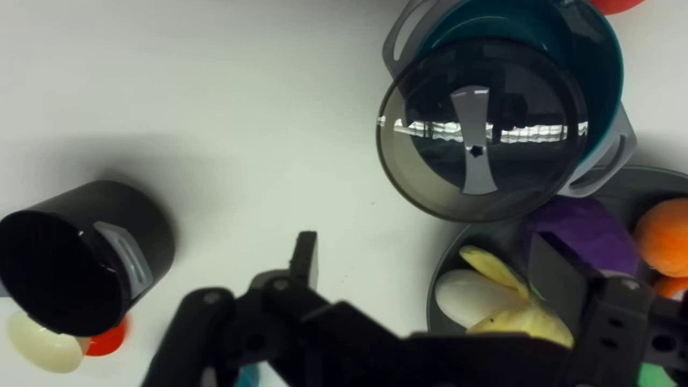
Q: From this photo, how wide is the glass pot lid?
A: 11.1 cm
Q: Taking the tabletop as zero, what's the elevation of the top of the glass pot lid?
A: 9.7 cm
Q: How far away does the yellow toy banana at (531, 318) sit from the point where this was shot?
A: 28.9 cm
